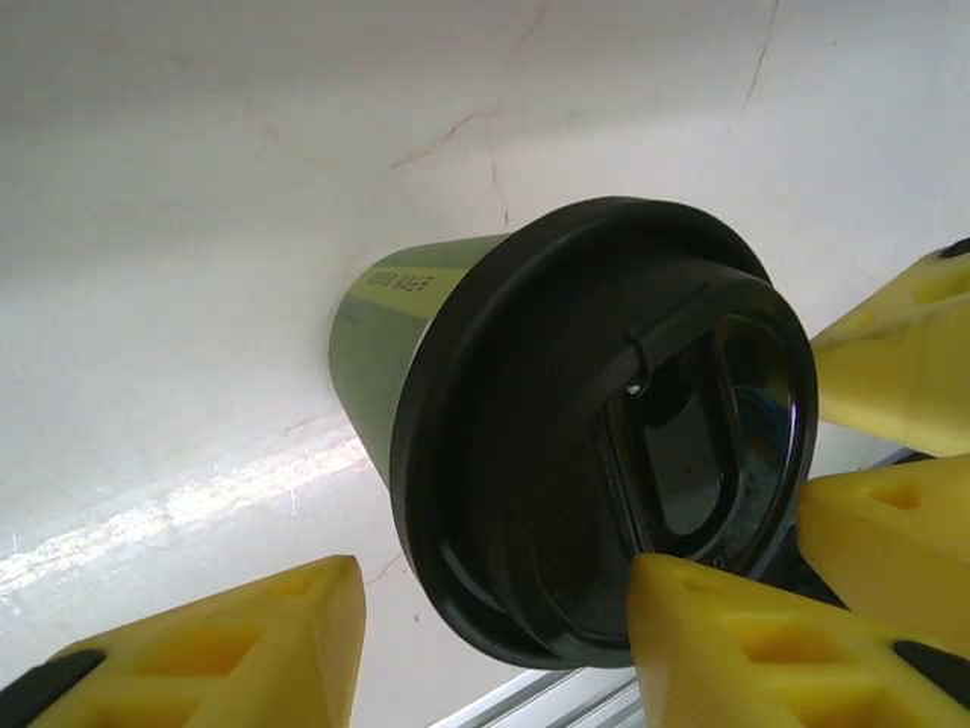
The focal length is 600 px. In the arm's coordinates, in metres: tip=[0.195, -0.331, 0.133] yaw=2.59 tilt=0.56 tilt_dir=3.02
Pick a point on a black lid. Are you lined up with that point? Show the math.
Black lid: pixel (608, 401)
Where the gripper would land: (495, 585)
Gap right in the image ≈ 0.013 m
Gap up in the image ≈ 0.030 m
Image right, in the arm's axes = (cos(yaw), sin(yaw)) = (cos(2.59), sin(2.59)) = (-0.852, 0.524)
Image up, in the arm's axes = (-sin(yaw), cos(yaw)) = (-0.524, -0.852)
Move = gap right × image right + gap up × image up = 0.013 × (-0.852, 0.524) + 0.030 × (-0.524, -0.852) = (-0.027, -0.019) m
Goal = tip + move = (0.195, -0.331) + (-0.027, -0.019) = (0.168, -0.350) m
Distance to move = √((-0.027)² + (-0.019)²) = 0.033 m
Lined up (within 0.02 m)? 0.033 ≥ 0.02, so no
